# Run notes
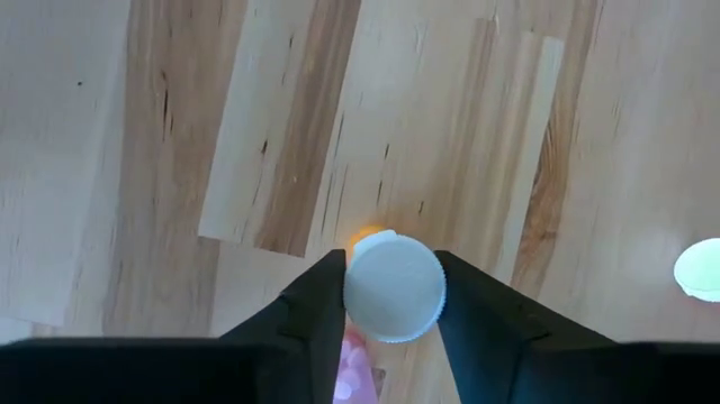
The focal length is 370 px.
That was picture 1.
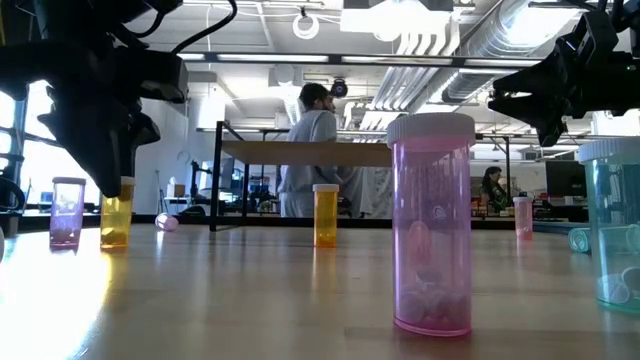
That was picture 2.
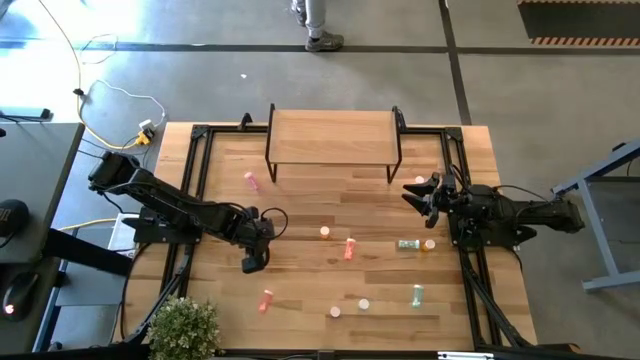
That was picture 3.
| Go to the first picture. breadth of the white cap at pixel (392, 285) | 2.5cm |
